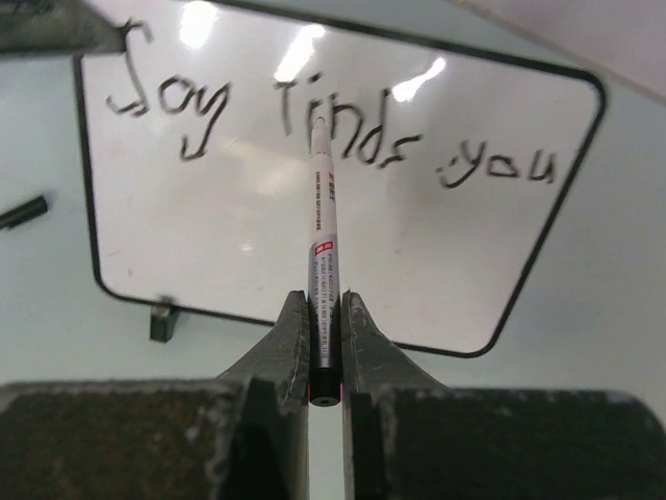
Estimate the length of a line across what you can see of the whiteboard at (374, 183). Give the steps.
Real span ≈ 29.9 cm
Edges: (82, 134), (556, 214)
Span in pixels = sqrt((556 - 82)^2 + (214 - 134)^2) = 481 px
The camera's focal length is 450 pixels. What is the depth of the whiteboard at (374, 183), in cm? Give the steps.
Depth = focal length * real span / span in pixels = 450 * 29.9 / 481 = 28.0 cm
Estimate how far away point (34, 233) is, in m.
0.359
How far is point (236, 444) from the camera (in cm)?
3.2
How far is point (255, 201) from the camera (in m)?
0.288
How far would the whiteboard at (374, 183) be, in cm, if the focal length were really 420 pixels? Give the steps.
Depth = focal length * real span / span in pixels = 420 * 29.9 / 481 = 26.1 cm
